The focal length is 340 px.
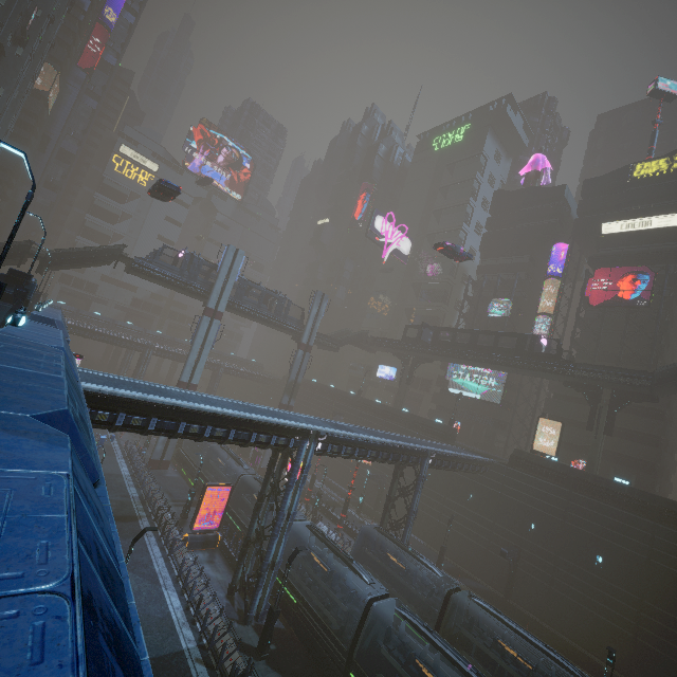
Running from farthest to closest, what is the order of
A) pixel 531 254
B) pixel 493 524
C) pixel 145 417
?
pixel 531 254 > pixel 493 524 > pixel 145 417

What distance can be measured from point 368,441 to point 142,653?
78.4ft

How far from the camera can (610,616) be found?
91.9 feet

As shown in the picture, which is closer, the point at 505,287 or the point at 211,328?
the point at 211,328

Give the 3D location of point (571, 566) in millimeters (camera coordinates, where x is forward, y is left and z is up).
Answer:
(30688, -21146, -20666)

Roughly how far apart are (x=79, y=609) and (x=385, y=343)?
184 feet

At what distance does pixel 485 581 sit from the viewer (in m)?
35.5

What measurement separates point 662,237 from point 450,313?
3408 cm

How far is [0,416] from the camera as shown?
2.93 meters

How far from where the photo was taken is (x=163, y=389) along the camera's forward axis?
18.3 m

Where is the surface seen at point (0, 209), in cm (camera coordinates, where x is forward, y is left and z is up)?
(6650, 6640, 2525)

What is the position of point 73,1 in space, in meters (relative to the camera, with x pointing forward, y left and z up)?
(52.03, 40.73, 51.79)

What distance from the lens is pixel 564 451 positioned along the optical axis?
42594mm

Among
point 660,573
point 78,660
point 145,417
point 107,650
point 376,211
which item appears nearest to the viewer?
point 78,660

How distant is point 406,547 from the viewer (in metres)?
25.2

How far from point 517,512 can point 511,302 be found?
29980 millimetres

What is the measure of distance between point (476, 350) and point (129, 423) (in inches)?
1583

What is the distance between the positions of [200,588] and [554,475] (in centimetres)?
3325

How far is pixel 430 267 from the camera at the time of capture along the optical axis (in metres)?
74.6

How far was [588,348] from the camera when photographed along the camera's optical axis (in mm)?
44938

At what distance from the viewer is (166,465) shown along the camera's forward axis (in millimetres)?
38438

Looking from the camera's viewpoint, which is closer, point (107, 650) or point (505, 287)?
point (107, 650)

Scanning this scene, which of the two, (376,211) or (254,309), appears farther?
(376,211)
